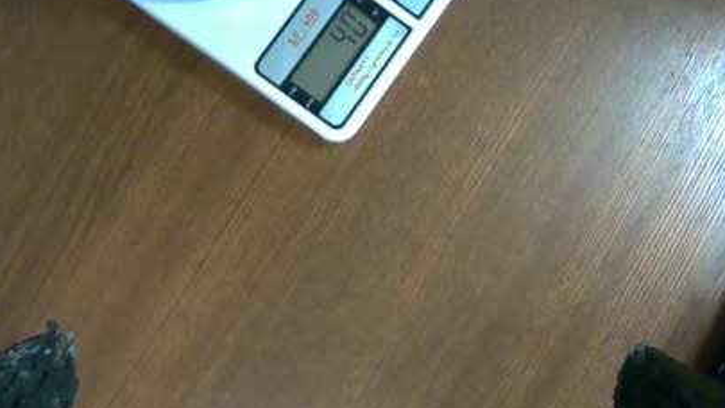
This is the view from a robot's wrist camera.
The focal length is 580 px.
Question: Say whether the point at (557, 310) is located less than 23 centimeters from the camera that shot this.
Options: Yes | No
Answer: No

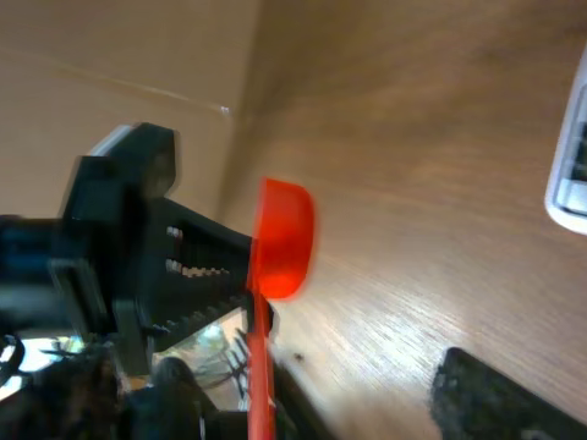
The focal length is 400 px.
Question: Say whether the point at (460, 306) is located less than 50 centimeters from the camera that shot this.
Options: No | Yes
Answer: Yes

